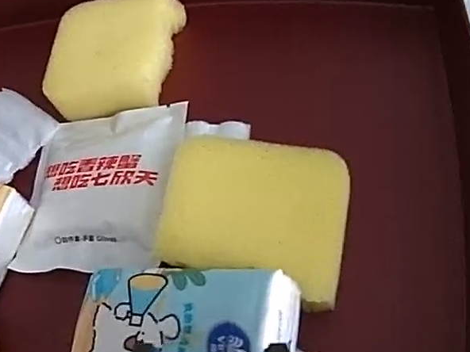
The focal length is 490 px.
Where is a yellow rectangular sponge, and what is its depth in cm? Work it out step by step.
Location: (244, 202)
Endpoints: (164, 205), (344, 233)
Size in the image = sqrt((344 - 164)^2 + (233 - 205)^2) = 182 px
True size ≈ 6.4 cm
Depth = focal length * true size / size in the image = 490 * 6.4 / 182 = 17.2 cm
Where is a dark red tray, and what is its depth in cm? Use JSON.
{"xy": [345, 48], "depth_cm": 21.6}
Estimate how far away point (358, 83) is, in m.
0.208
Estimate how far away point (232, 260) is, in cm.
16.2
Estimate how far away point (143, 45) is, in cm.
21.2
